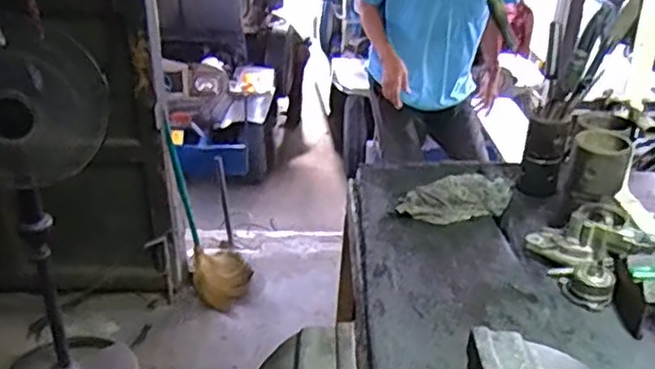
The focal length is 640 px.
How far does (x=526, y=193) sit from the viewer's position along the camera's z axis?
4.564 ft

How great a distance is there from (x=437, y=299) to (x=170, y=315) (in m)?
1.45

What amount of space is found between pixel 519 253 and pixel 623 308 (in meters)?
0.22

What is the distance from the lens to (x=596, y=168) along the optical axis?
107.6cm

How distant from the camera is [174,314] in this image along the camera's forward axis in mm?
2290

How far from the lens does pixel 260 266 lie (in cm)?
252.3

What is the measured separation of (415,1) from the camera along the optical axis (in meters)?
2.13

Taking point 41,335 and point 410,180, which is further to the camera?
point 41,335

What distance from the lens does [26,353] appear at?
200.2 centimetres

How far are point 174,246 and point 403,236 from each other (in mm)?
1191

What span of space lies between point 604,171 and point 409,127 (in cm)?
127.9

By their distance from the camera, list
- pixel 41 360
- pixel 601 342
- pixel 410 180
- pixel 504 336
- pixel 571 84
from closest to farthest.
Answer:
pixel 504 336 < pixel 601 342 < pixel 571 84 < pixel 410 180 < pixel 41 360

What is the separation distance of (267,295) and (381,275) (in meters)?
1.29

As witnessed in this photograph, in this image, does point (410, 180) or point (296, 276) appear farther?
point (296, 276)

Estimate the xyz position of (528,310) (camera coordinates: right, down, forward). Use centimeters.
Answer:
(32.2, 20.2, 104.3)

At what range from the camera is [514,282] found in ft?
3.68

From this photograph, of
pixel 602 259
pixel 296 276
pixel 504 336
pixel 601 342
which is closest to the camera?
pixel 504 336

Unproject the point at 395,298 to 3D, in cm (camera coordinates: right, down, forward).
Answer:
(11.4, 19.2, 108.0)

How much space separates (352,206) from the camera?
142.4 centimetres

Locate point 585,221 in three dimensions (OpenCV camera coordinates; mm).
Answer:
(443, 64, 1130)

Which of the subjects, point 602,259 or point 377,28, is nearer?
point 602,259

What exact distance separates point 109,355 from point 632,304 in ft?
4.97

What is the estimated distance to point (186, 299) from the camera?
2.36 metres
